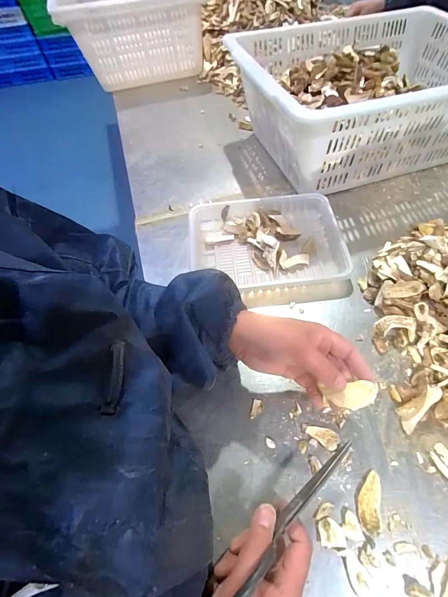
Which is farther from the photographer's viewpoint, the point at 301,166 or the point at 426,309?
the point at 301,166

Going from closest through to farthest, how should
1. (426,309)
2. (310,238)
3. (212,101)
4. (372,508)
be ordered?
(372,508)
(426,309)
(310,238)
(212,101)

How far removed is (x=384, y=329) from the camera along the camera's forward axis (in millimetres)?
410

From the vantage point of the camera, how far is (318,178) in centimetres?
55.7

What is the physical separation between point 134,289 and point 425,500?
0.408 m

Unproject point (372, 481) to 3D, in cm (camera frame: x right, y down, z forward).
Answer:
(17.2, 20.6, 32.8)

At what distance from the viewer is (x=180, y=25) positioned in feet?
2.722

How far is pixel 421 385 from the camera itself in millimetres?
367

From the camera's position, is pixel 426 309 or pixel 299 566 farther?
pixel 426 309

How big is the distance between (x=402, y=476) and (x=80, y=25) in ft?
3.764

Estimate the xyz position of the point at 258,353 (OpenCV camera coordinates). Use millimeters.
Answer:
(41, 57, 322)

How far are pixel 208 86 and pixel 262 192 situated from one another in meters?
0.523

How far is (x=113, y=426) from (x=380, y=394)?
0.329 metres

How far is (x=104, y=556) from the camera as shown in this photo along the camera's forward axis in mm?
173

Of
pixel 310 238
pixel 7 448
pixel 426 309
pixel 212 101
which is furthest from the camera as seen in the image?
pixel 212 101

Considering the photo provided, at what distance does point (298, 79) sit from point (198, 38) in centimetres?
46.6

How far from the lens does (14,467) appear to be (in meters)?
0.173

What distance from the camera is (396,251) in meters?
0.476

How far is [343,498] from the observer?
1.071ft

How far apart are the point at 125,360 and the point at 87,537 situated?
0.103 metres

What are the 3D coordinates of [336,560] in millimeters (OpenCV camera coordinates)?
(118, 264, 299)

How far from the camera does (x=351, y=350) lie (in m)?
0.325

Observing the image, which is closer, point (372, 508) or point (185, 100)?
point (372, 508)
